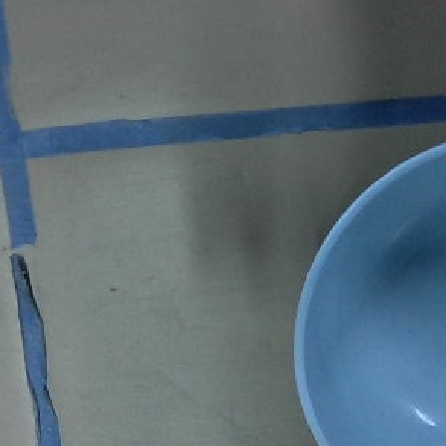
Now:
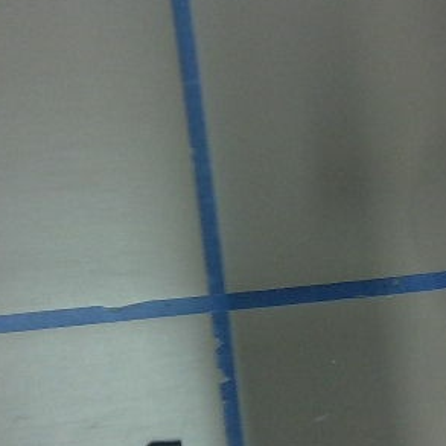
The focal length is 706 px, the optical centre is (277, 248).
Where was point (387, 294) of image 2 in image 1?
out of view
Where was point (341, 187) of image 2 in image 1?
out of view
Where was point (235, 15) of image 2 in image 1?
out of view
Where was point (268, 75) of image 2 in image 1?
out of view
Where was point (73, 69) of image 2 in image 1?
out of view
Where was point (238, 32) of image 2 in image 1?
out of view
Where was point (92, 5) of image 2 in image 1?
out of view
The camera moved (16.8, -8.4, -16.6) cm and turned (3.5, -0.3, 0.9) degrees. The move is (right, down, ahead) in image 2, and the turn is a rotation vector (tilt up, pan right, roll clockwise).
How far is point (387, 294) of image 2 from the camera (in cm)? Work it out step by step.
Same point in image 1: out of view, so can't triangulate
Depth by eye ≈ 40.7 cm
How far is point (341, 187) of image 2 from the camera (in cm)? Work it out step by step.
Same point in image 1: out of view, so can't triangulate
Depth by eye ≈ 39.7 cm
